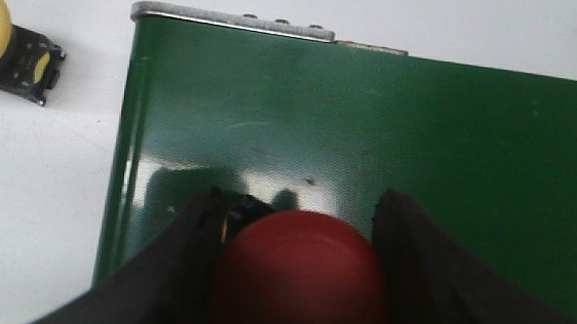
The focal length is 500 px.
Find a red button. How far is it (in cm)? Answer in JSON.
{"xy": [298, 294], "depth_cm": 10.4}
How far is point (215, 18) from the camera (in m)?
0.198
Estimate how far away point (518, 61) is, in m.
0.298
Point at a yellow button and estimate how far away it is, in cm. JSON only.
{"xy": [2, 38], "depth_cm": 18.0}
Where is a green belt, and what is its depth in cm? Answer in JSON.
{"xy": [464, 147], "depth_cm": 20.9}
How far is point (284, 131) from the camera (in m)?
0.198
